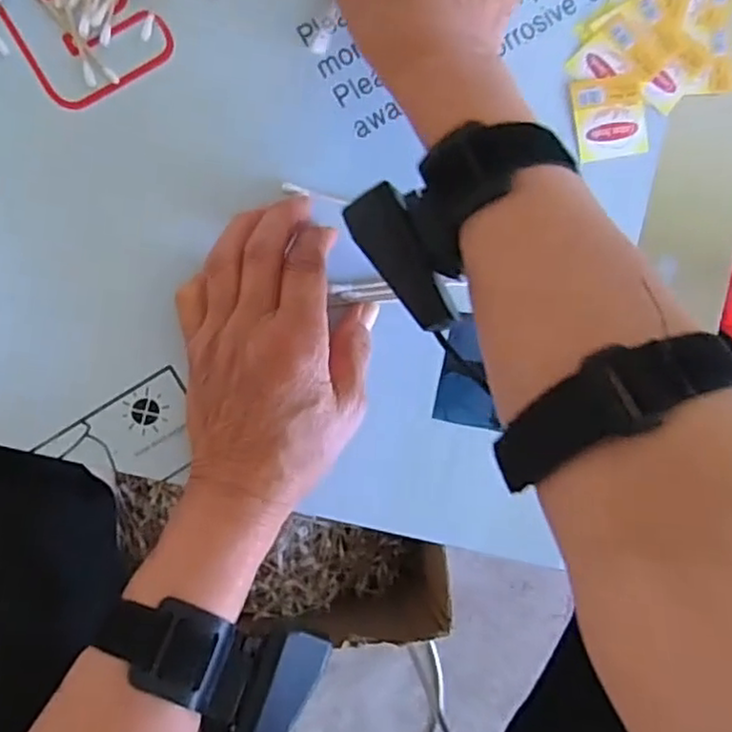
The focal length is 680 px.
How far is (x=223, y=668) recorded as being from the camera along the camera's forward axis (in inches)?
11.97

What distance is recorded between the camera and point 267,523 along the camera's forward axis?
32.0 centimetres

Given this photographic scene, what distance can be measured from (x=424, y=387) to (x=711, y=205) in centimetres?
18.7

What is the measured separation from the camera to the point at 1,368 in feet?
1.199

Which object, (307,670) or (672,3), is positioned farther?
(672,3)

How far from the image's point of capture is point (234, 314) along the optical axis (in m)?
0.318

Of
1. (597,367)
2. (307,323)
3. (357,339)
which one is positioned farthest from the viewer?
(357,339)

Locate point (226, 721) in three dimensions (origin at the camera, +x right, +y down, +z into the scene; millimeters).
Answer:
(-60, 149, 298)

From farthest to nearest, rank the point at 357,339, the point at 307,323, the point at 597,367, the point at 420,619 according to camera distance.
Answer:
the point at 420,619, the point at 357,339, the point at 307,323, the point at 597,367

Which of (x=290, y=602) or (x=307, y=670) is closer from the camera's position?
(x=307, y=670)

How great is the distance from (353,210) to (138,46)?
0.144 metres

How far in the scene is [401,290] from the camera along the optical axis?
0.308 m

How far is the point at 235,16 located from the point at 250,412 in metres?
0.207

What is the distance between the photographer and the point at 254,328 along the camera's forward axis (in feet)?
1.016

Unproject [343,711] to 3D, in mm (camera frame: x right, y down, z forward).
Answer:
(-30, 411, 857)

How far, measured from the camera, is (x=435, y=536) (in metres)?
0.370

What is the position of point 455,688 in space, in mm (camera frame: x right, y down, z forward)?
(102, 378, 853)

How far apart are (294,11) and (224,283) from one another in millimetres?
152

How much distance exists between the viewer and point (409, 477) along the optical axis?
377 millimetres

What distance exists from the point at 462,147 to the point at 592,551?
0.504 ft

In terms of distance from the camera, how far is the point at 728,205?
1.280 feet

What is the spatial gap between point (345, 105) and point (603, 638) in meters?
0.272

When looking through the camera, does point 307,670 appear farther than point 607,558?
Yes
